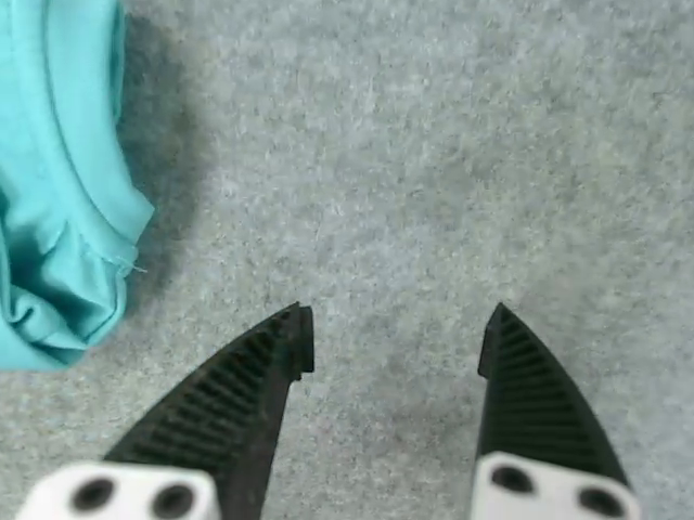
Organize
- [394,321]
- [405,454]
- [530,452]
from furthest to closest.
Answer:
[405,454] → [394,321] → [530,452]

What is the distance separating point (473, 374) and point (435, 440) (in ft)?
0.111

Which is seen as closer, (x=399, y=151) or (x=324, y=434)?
(x=399, y=151)

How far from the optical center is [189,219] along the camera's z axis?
0.165m

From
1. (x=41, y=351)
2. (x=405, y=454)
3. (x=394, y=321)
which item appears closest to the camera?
(x=41, y=351)

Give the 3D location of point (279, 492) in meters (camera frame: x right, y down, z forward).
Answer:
(-0.026, 0.100, 0.208)

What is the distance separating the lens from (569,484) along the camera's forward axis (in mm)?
75

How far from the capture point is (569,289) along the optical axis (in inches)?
7.14

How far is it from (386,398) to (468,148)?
100 mm

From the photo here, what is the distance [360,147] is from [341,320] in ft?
0.206

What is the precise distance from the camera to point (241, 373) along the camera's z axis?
10.4 cm

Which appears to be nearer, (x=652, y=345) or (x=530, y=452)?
(x=530, y=452)

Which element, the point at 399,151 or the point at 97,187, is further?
the point at 399,151

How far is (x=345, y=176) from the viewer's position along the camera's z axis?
16.3cm

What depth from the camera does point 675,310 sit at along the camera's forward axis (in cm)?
18.7

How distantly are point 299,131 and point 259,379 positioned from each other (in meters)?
0.085

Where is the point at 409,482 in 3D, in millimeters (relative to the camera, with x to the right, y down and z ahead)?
(29, 97, 210)

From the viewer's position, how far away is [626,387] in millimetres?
198

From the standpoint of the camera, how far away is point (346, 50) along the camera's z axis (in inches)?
5.89

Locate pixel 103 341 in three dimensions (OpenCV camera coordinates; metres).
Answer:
(-0.085, 0.031, 0.178)

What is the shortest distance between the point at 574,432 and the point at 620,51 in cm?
12.5

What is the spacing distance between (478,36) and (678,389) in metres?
0.162

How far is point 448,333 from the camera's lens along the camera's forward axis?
0.607 feet
